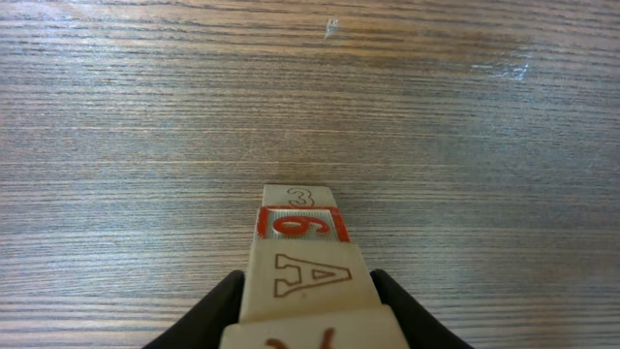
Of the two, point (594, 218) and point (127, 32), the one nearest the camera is point (127, 32).
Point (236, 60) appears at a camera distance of 5.0 in.
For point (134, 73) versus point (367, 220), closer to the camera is point (134, 73).
